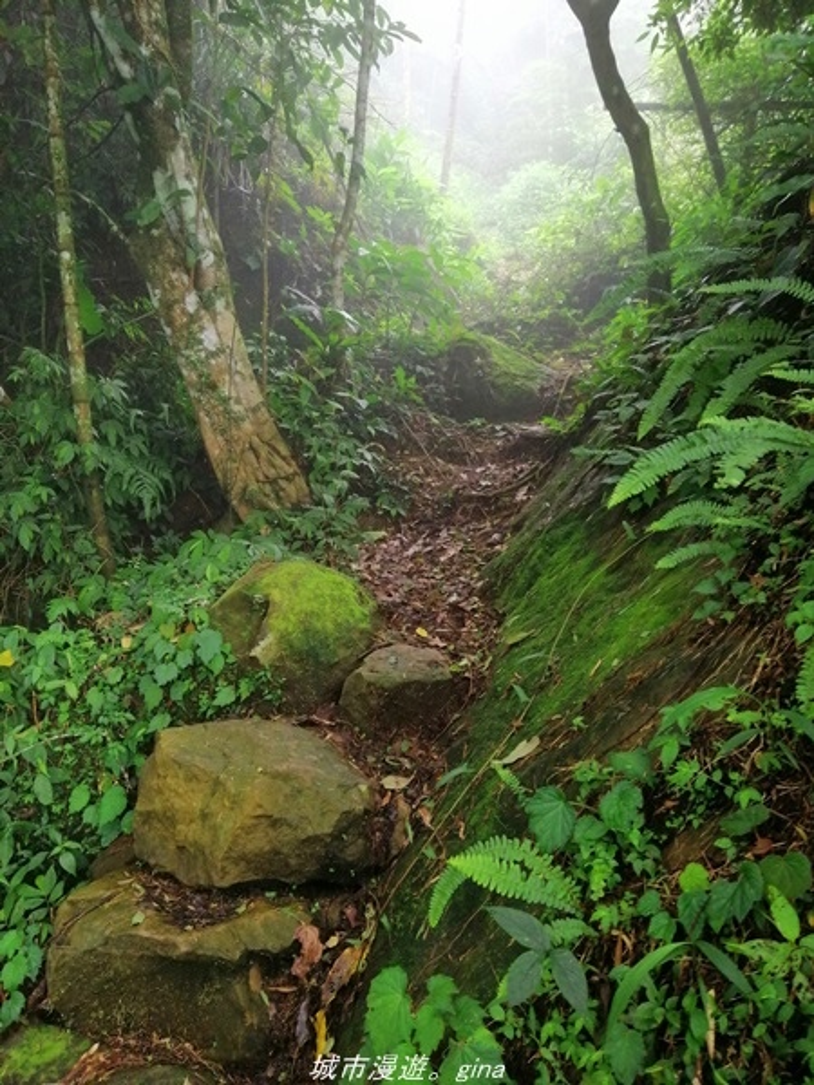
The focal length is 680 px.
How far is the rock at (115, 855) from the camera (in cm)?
340.8
